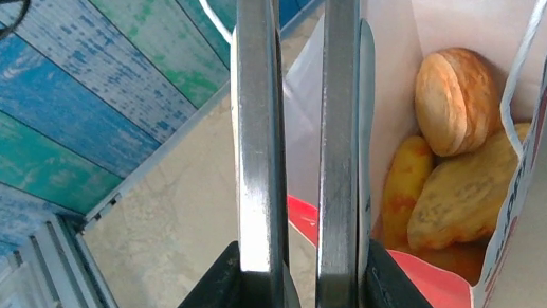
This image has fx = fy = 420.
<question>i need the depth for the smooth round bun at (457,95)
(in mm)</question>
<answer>329</answer>
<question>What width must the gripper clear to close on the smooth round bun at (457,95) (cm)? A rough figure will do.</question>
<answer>8</answer>
